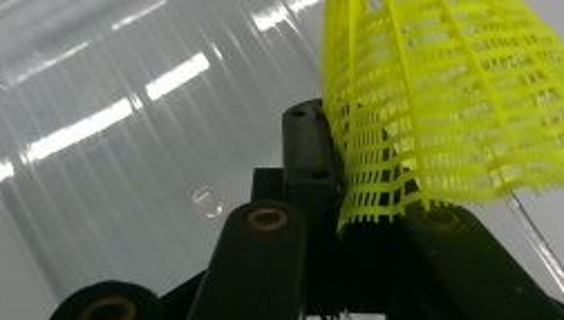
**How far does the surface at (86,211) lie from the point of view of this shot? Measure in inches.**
8.2 inches

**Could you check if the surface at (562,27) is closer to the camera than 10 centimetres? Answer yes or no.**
no

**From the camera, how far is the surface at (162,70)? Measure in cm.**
21.5 centimetres

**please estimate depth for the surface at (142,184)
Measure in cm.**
21.0 centimetres

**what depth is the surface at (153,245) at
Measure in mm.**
208 millimetres

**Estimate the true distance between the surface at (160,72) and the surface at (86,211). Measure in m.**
0.068 metres

